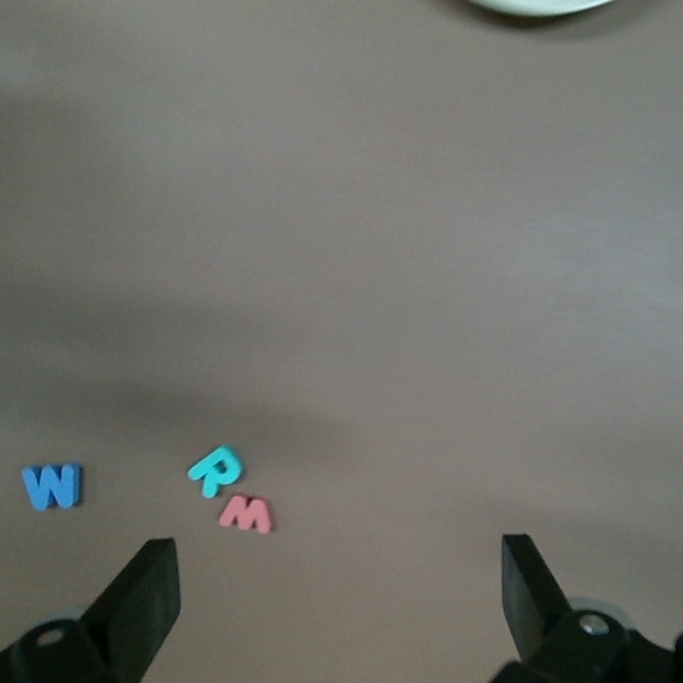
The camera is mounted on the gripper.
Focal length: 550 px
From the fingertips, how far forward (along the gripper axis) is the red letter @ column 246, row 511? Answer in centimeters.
The red letter @ column 246, row 511 is 21.7 cm ahead.

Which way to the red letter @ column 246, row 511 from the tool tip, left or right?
It's left for the red letter @ column 246, row 511.

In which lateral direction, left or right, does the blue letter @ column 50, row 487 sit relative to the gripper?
I'm going with left.

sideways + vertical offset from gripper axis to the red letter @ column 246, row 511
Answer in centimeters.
The sideways and vertical offset from the gripper's axis to the red letter @ column 246, row 511 is 7.9 cm to the left and 8.4 cm down.

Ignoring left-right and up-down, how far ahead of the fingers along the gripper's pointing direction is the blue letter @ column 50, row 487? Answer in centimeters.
The blue letter @ column 50, row 487: 22.4 cm.

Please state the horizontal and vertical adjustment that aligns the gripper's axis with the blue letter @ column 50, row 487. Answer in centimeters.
Move 22.2 cm to the left and 7.0 cm down.

